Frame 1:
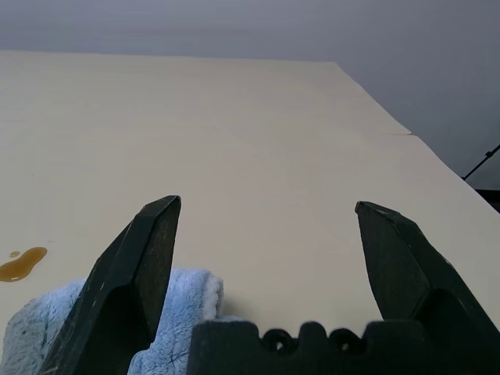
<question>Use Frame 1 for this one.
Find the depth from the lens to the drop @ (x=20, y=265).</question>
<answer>approximately 0.226 meters</answer>
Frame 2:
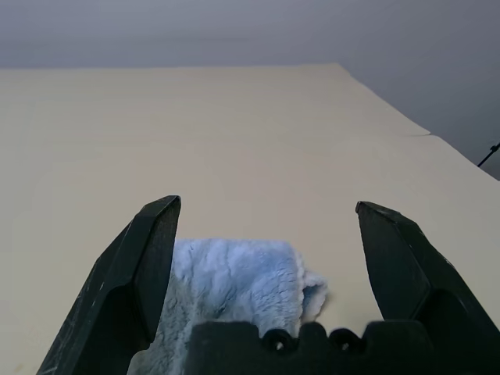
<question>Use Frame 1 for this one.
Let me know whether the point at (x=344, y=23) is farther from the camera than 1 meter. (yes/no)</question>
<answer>no</answer>
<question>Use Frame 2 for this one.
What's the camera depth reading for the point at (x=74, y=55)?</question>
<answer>approximately 0.626 meters</answer>
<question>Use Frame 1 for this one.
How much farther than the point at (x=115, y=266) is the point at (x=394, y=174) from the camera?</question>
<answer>approximately 0.250 meters</answer>
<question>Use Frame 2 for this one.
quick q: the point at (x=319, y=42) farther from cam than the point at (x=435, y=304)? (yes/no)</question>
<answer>yes</answer>
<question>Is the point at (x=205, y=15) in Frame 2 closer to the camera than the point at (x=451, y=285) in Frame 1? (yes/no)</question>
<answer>no</answer>
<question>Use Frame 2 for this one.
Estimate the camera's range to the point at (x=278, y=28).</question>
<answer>approximately 0.649 meters</answer>
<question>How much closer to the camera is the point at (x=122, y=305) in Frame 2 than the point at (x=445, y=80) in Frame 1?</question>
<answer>0.717 meters</answer>
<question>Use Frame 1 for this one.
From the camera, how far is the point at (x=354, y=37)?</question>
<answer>approximately 0.705 meters</answer>
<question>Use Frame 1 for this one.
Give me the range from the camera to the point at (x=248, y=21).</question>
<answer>approximately 0.660 meters</answer>
